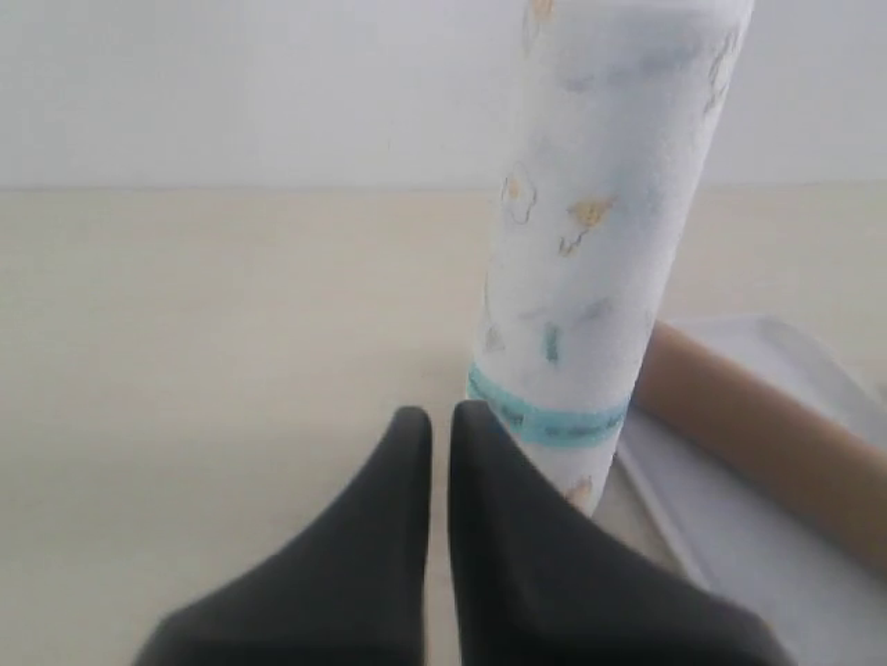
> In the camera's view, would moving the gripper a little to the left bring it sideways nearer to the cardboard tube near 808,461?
No
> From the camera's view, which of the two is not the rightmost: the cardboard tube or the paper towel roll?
The paper towel roll
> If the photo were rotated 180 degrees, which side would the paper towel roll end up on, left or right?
Left
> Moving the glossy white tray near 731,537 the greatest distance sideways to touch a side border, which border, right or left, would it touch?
Left
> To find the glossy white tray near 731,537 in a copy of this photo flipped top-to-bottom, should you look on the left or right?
Right
